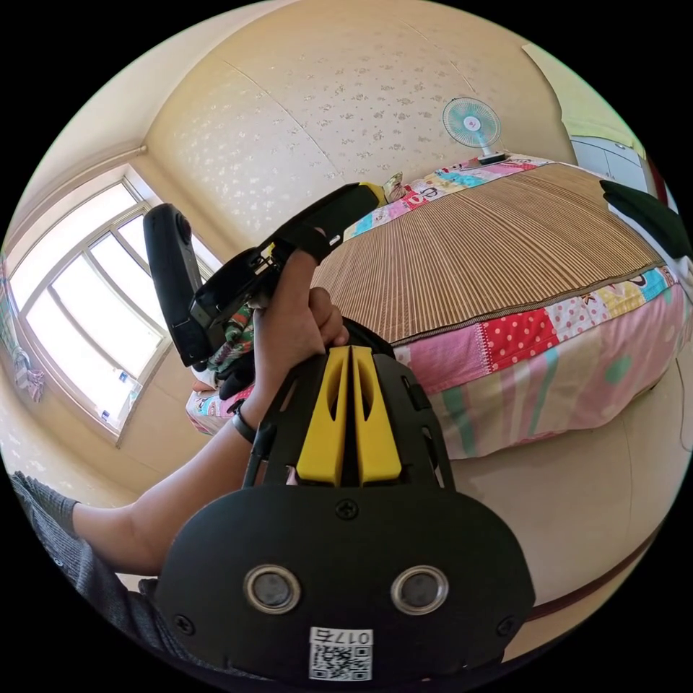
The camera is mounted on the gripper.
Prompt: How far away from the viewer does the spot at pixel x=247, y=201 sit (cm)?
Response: about 149.0 centimeters

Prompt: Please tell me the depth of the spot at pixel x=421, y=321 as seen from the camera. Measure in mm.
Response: about 341 millimeters

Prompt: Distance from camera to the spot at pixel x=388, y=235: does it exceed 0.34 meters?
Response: yes

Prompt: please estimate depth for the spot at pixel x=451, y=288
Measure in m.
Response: about 0.353 meters

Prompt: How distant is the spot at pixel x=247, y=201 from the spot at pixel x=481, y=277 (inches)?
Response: about 84.6 inches

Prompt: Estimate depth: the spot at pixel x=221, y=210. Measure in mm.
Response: about 1554 millimeters

